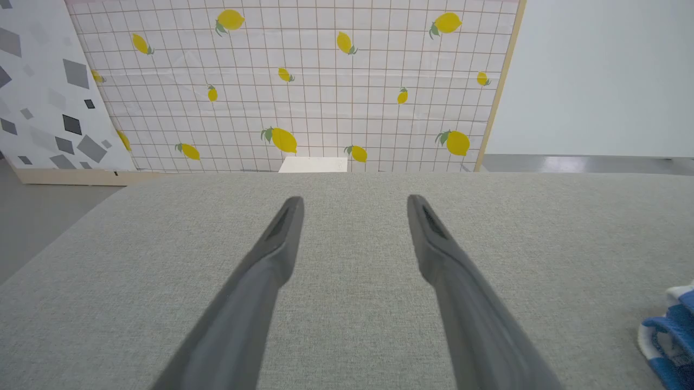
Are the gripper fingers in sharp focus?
No, the gripper fingers look soft and blurry.

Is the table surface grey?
Yes, it's grey.

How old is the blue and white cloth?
Can't tell from the photo.

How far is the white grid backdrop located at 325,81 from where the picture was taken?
785 mm

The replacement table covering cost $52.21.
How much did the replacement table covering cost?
The replacement table covering cost $52.21.

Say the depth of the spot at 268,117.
846 mm

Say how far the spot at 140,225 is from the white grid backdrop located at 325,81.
626 mm

